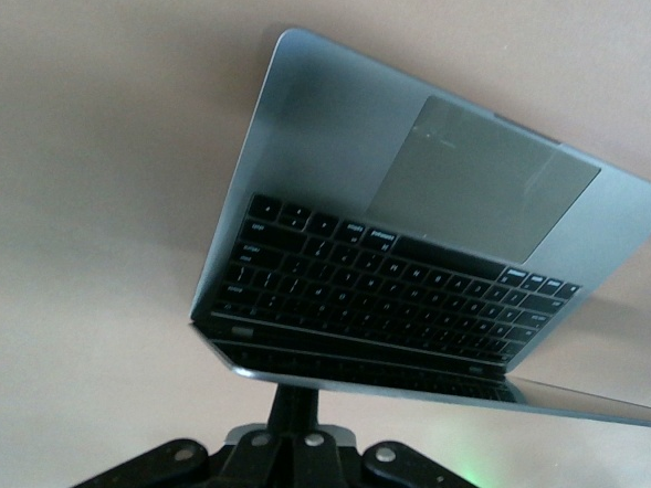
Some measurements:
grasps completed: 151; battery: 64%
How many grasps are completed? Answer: 151 grasps have been completed.
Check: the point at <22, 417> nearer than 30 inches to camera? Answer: Yes
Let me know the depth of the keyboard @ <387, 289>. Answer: The keyboard @ <387, 289> has a depth from the camera of 12.5 inches.
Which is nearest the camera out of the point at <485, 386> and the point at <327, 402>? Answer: Comparing the point at <485, 386> with the point at <327, 402>, the nearer to the camera is the point at <485, 386>.
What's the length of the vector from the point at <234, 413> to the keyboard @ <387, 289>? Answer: The point at <234, 413> and the keyboard @ <387, 289> sit about 7.7 inches from each other.
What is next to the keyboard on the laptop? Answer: The trackpad
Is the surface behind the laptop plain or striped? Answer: Plain
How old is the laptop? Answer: I can't tell the laptop's age from the photo.
